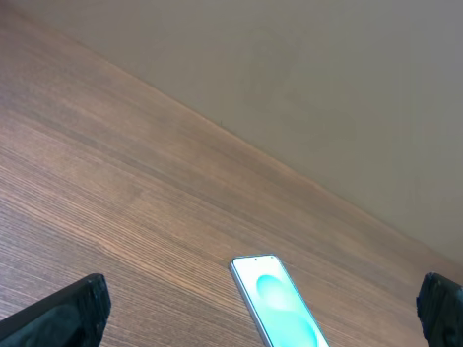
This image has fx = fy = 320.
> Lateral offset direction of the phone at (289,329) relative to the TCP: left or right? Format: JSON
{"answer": "right"}
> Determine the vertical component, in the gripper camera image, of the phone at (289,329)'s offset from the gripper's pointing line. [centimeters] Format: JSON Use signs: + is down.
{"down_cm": 20.0}
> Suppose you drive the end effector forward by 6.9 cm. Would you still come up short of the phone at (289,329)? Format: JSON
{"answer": true}
